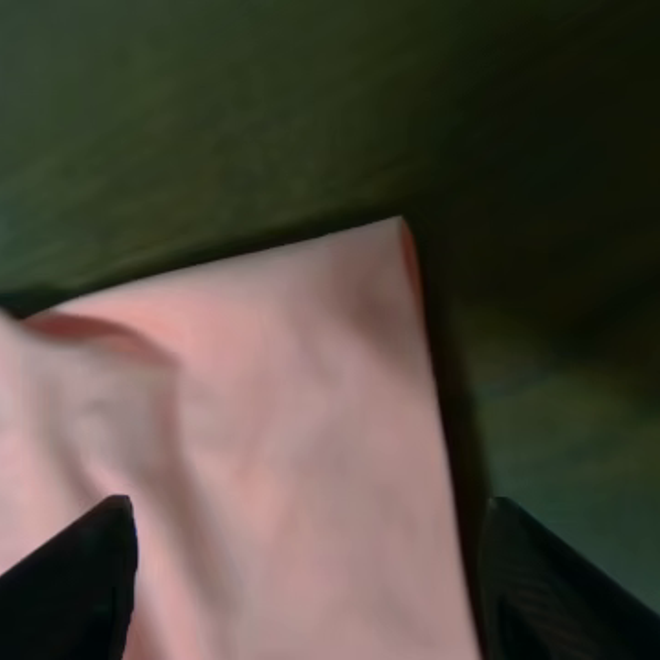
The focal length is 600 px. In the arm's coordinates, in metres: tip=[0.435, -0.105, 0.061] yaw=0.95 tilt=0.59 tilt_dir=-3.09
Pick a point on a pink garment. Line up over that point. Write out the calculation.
Pink garment: at (217, 393)
Spot straight below the gripper: (402, 468)
Gap right in the image ≈ -0.055 m
Gap up in the image ≈ 0.017 m
Image right, in the arm's axes = (cos(yaw), sin(yaw)) = (cos(0.95), sin(0.95)) = (0.582, 0.813)
Image up, in the arm's axes = (-sin(yaw), cos(yaw)) = (-0.813, 0.582)
Move = gap right * image right + gap up * image up = -0.055 * (0.582, 0.813) + 0.017 * (-0.813, 0.582) = (-0.046, -0.035) m
New position = tip + move = (0.435, -0.105) + (-0.046, -0.035) = (0.389, -0.140) m
Distance to move = sqrt((-0.046)^2 + (-0.035)^2) = 0.058 m
Lined up already (within 0.02 m)? 0.058 >= 0.02, so no
